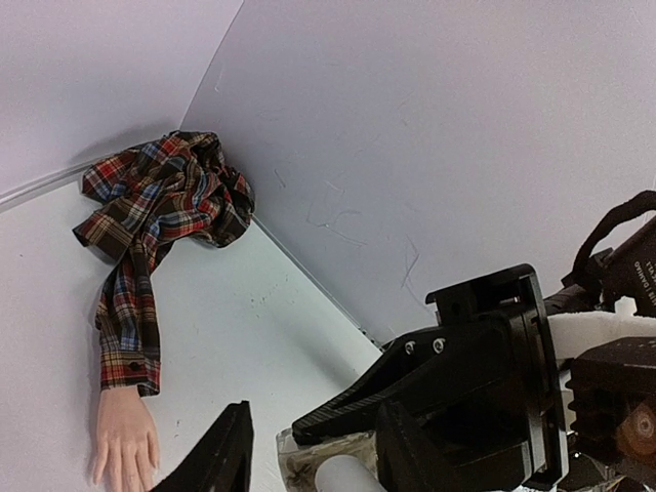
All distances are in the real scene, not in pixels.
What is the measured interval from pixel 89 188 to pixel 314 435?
0.630 meters

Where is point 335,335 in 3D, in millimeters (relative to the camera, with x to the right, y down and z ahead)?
(34, 202, 717)

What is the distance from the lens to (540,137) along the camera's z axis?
0.466 metres

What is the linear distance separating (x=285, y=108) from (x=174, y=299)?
0.423m

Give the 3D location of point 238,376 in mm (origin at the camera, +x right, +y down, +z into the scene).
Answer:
(-135, 228, 542)

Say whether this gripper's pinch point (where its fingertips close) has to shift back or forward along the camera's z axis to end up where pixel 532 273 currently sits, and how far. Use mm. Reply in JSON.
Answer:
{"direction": "forward", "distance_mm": 29}

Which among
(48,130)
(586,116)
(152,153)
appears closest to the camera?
(586,116)

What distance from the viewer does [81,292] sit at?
1.510 ft

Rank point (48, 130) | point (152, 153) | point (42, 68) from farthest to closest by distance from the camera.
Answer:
point (152, 153)
point (48, 130)
point (42, 68)

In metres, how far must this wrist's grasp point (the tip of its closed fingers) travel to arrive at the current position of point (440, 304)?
0.089

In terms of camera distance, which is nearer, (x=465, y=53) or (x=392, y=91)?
(x=465, y=53)

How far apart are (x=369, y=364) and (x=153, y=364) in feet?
1.486

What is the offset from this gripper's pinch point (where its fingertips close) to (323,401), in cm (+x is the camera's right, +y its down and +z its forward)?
(0.7, 24.8, 50.9)

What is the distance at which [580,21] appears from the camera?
1.153ft

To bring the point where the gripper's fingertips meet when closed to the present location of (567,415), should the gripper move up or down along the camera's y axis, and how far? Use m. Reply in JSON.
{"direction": "down", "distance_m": 0.021}

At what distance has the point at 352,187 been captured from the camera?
2.207ft

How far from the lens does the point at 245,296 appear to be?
64.8cm

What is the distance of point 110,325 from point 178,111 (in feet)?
1.804

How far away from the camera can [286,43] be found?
0.603 metres

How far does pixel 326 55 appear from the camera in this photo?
581 millimetres

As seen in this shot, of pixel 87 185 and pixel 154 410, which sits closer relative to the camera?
pixel 154 410

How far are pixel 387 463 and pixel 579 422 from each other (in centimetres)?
5.9

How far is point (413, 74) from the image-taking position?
20.75 inches

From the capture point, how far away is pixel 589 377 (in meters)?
0.072

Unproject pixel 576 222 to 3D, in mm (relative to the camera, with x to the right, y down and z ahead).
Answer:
(439, -29, 485)

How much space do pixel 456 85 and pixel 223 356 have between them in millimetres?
590

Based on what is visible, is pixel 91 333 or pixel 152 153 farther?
pixel 152 153
